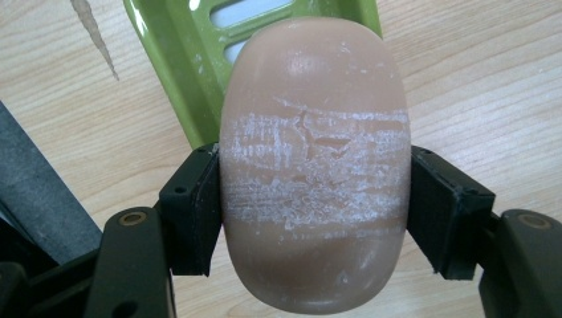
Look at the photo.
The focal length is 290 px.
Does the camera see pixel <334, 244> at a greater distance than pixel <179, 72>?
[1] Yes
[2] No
[2]

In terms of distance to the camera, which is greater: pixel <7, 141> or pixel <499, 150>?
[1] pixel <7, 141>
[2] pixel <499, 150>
[1]

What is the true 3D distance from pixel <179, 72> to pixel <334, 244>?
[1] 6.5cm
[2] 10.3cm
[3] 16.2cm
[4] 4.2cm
[2]

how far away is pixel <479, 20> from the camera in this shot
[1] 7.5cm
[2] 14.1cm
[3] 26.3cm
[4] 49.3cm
[2]

